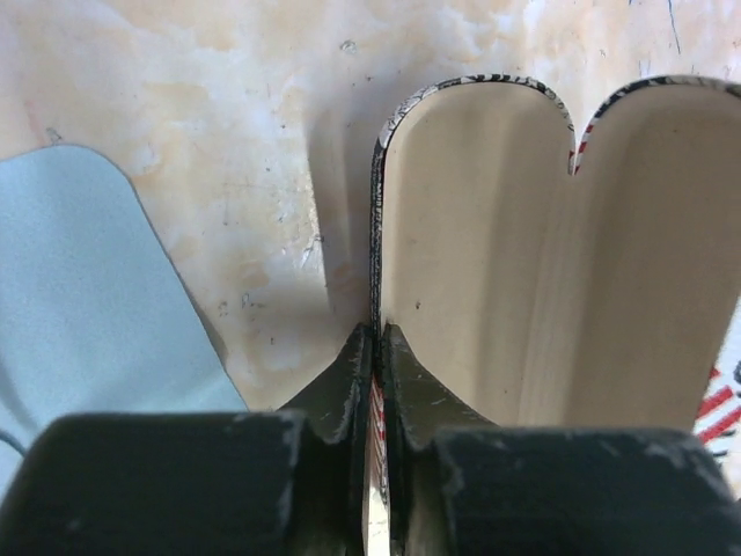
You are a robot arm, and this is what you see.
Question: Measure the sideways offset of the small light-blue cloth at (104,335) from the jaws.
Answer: 0.071 metres to the left

